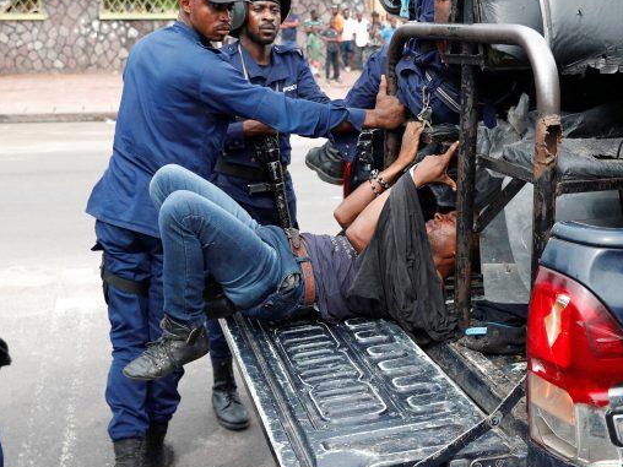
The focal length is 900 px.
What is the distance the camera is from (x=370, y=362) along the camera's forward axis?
3.13 meters

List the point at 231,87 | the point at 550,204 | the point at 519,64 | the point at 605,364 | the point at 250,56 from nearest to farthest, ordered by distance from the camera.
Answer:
1. the point at 605,364
2. the point at 550,204
3. the point at 519,64
4. the point at 231,87
5. the point at 250,56

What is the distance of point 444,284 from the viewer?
11.8 feet

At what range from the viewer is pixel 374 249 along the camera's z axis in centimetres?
344

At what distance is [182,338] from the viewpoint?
3402mm

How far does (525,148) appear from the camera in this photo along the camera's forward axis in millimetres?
2876

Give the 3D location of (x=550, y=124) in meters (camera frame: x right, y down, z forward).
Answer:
(0.62, -0.29, 2.37)

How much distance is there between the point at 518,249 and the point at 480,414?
0.67 m

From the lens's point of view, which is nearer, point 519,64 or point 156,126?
point 519,64

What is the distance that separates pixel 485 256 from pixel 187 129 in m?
1.33

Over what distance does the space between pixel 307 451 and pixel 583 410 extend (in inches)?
31.9

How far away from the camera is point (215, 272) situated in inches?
135

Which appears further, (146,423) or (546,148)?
(146,423)

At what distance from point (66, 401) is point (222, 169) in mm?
1402

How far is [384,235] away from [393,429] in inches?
38.2

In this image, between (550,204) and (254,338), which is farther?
(254,338)

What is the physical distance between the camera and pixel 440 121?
3669 mm

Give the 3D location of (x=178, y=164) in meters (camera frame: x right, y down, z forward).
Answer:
(-0.53, -0.27, 3.63)

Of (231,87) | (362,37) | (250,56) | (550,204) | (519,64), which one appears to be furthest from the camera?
(362,37)

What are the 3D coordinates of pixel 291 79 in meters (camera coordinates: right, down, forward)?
(-0.11, -0.83, 4.86)

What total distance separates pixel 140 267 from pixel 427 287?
118 centimetres

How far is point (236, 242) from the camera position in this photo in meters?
3.37

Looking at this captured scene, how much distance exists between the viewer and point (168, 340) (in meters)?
3.41
